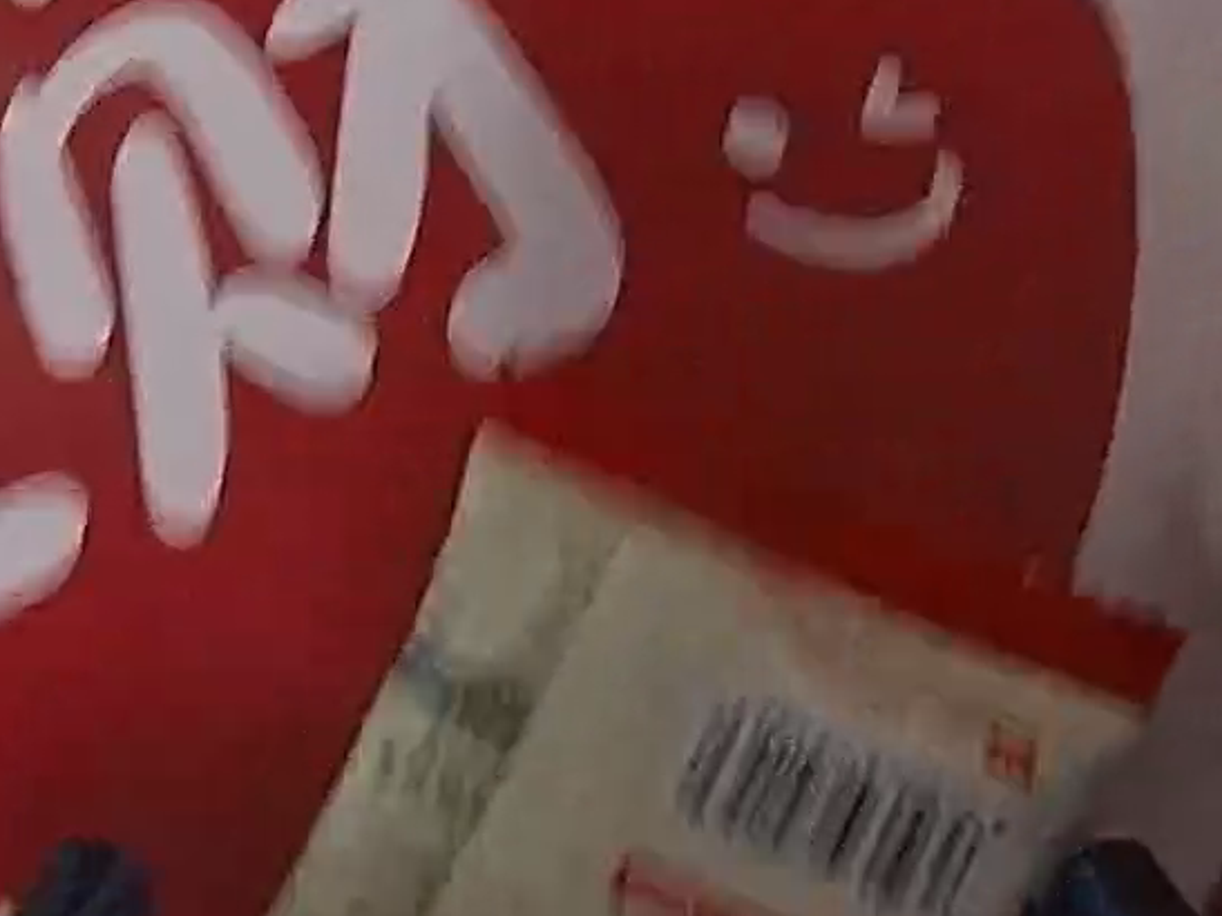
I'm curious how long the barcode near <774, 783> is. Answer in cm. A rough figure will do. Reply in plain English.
From one end to the other, the barcode near <774, 783> is roughly 3 centimeters.

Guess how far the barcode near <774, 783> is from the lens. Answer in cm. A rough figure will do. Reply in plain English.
Relative to the camera, the barcode near <774, 783> sits at a depth of 11 centimeters.

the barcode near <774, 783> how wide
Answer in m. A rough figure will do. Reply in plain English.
The physical width of the barcode near <774, 783> comes out to 0.01 meters.

